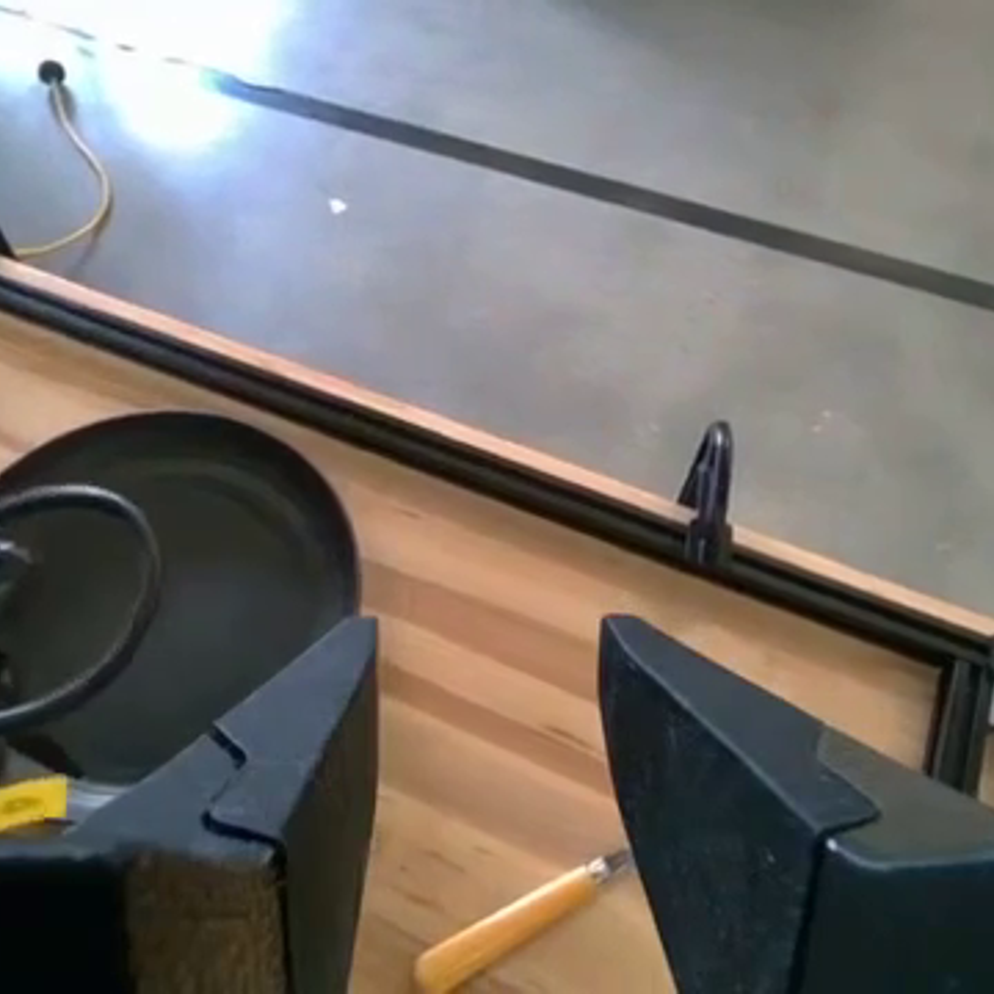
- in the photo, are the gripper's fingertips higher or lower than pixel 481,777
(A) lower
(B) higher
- (B)
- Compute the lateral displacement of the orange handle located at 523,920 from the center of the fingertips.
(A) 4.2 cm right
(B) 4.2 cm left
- (A)
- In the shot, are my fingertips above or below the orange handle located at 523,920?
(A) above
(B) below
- (A)
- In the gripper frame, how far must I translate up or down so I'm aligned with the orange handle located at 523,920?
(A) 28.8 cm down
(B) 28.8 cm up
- (A)
